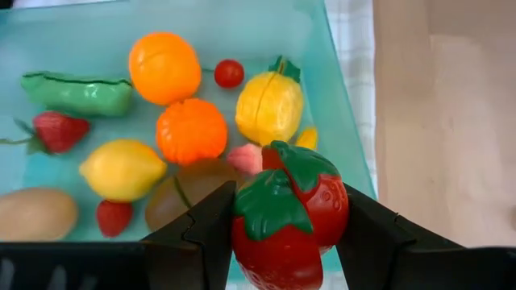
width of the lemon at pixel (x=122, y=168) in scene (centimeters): 4
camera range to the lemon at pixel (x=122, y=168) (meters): 0.17
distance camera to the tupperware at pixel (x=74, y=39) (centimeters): 20
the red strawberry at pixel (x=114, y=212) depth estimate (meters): 0.18
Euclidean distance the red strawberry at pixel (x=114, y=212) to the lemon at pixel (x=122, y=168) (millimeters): 33
